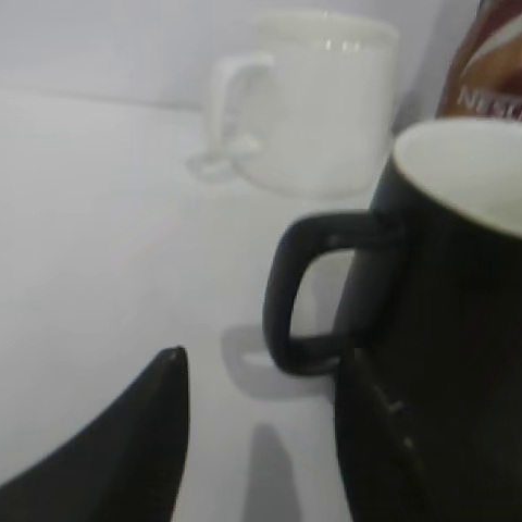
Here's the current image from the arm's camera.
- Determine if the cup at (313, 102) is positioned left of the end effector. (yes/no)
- No.
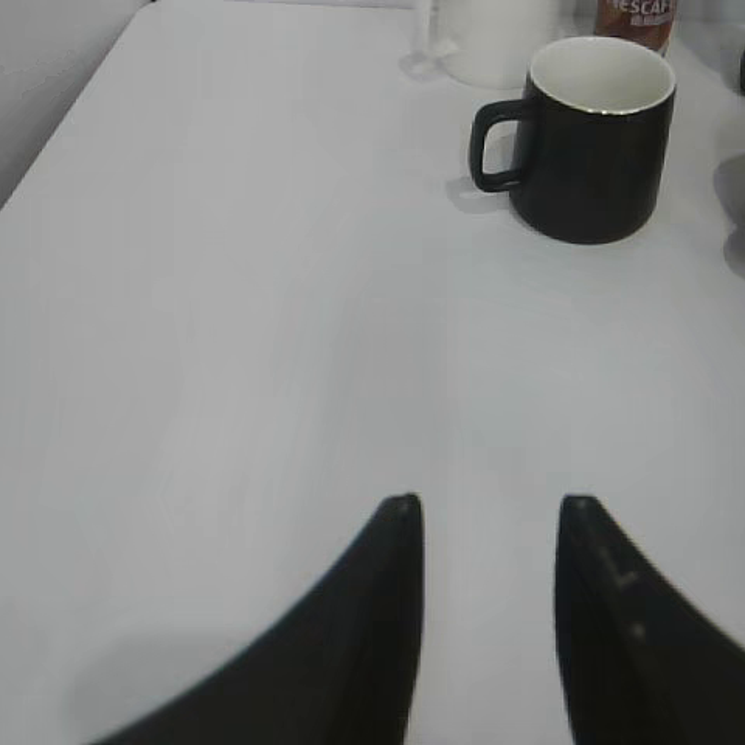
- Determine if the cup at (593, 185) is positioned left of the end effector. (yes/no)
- No.
